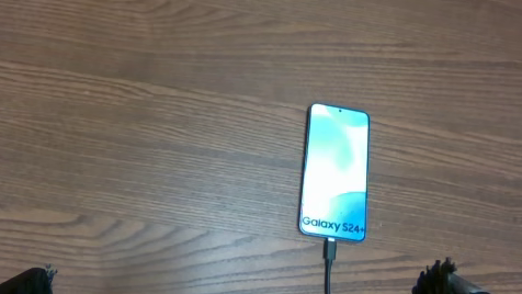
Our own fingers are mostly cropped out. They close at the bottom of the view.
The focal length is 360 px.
[request] Where is the phone left-right relative to the gripper fingers, and how far? Tell me briefly.
[reply] Just about 127 mm right.
[request] Along the gripper's forward direction, how far do the fingertips have left to the phone? Tell me briefly.
[reply] 288 mm along the approach axis.
